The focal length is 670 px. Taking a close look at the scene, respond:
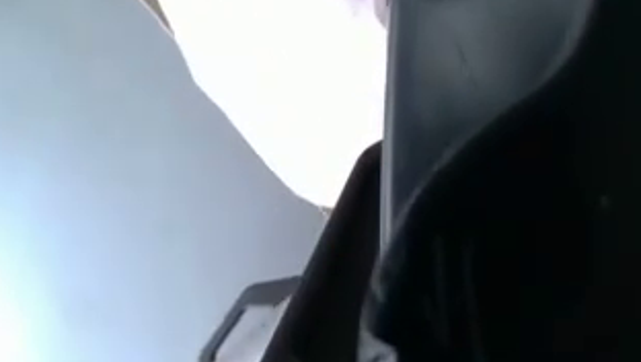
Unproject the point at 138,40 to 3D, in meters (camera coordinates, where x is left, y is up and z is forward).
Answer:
(0.323, 0.261, 1.335)

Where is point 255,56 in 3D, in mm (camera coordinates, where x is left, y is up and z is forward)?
(18, 38, 215)

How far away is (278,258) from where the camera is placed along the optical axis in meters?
1.103

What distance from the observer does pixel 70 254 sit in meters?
1.307

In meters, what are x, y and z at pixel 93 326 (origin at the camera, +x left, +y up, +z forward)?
(0.375, -0.247, 1.237)

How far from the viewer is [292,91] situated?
21.1 cm

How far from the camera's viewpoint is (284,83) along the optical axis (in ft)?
0.693

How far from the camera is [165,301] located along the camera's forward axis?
1182 mm

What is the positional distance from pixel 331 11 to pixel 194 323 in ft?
3.332

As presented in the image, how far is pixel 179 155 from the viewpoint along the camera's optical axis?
48.87 inches

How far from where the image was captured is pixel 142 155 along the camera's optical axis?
4.218 feet

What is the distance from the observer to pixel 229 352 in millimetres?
952

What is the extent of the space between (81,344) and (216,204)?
33.8cm

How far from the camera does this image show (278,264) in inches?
43.37

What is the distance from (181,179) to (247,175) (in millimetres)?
129

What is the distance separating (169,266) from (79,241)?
210 millimetres
